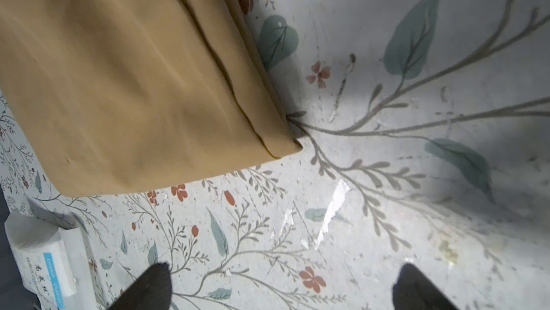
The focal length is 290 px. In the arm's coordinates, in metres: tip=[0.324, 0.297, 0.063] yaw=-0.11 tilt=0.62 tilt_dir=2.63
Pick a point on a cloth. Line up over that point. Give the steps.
Cloth: at (100, 2)
Going straight down, the gripper lands at: (339, 207)
Error right in the picture ≈ -0.131 m
Error up in the picture ≈ 0.089 m
Picture right, in the arm's axes = (cos(yaw), sin(yaw)) = (cos(-0.11), sin(-0.11)) = (0.994, -0.110)
Picture up, in the arm's axes = (-sin(yaw), cos(yaw)) = (0.110, 0.994)
Move = error right × picture right + error up × picture up = -0.131 × (0.994, -0.110) + 0.089 × (0.110, 0.994) = (-0.120, 0.103) m
New position = tip + move = (0.324, 0.297) + (-0.120, 0.103) = (0.204, 0.400) m
Distance to move = √((-0.120)² + 0.103²) = 0.158 m
Lined up before the move (within 0.02 m)? 0.158 ≥ 0.02, so no
